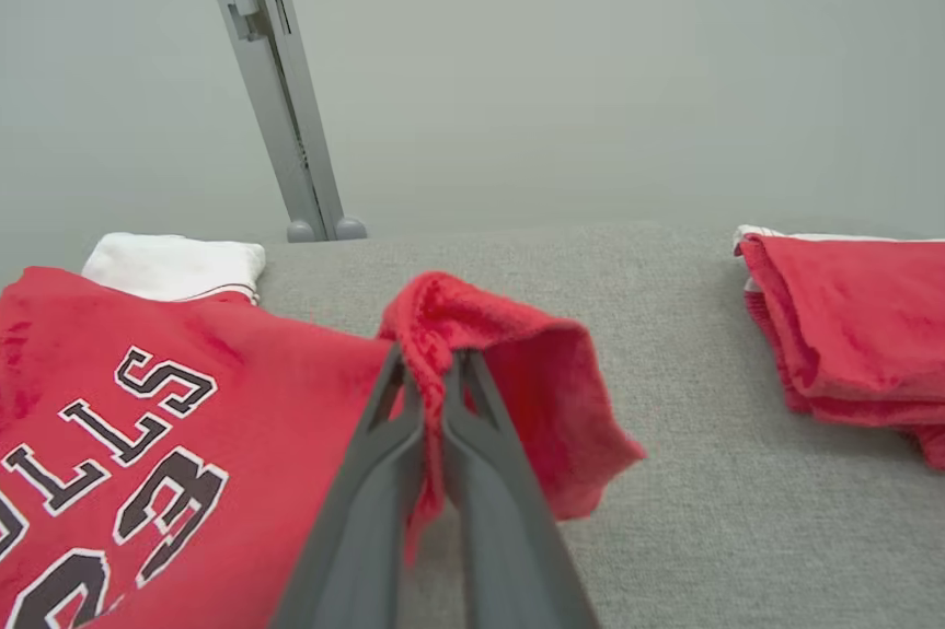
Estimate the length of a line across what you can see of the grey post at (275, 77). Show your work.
Real size ≈ 7.8 cm
Edges: (246, 86), (308, 67)
Apparent size = sqrt((308 - 246)^2 + (86 - 67)^2) = 65 px
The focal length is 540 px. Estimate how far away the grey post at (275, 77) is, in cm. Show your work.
Distance = focal length * real size / apparent size = 540 * 7.8 / 65 = 64.8 cm
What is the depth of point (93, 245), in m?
0.796
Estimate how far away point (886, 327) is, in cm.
19.7
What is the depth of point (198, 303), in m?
0.311
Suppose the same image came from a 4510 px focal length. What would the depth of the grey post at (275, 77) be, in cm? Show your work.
Distance = focal length * real size / apparent size = 4510 * 7.8 / 65 = 541.2 cm
